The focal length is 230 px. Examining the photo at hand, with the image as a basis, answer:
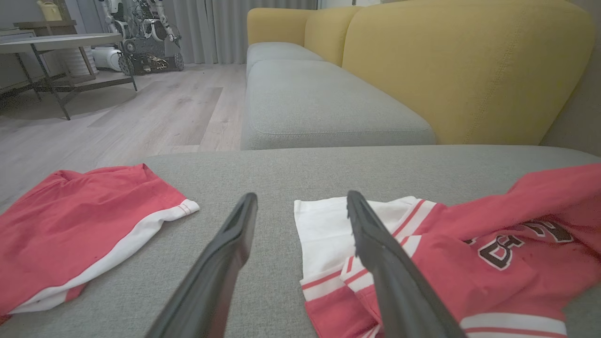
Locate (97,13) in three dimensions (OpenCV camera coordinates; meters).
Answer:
(-2.528, -2.063, 2.683)

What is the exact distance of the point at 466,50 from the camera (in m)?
0.603

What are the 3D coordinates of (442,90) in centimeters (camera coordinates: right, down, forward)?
(43.5, -27.2, 69.0)

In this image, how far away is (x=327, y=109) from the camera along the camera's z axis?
0.667 m

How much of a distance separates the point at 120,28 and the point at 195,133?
8.286 ft

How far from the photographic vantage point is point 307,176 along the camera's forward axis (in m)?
0.346

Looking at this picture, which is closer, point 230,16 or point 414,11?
point 414,11

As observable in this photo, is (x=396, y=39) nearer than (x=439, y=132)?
No

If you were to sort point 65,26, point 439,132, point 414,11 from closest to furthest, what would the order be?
point 439,132, point 414,11, point 65,26

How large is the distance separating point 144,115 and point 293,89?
4.235ft

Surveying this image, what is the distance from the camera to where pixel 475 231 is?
211 mm

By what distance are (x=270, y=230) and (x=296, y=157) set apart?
0.604 feet

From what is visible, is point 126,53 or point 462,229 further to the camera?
point 126,53

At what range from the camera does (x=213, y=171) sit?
1.176 feet

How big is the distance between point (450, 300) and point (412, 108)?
81.0 centimetres

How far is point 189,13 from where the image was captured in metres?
2.962

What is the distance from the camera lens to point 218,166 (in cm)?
37.3

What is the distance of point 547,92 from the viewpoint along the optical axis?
56.5 cm

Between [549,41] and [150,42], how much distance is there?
3.415 meters

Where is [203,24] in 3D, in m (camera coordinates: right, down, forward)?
(-1.317, -2.108, 3.057)

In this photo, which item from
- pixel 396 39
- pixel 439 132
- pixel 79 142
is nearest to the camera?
pixel 439 132

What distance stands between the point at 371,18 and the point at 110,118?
1.701 meters

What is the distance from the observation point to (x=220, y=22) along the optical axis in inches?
121.70
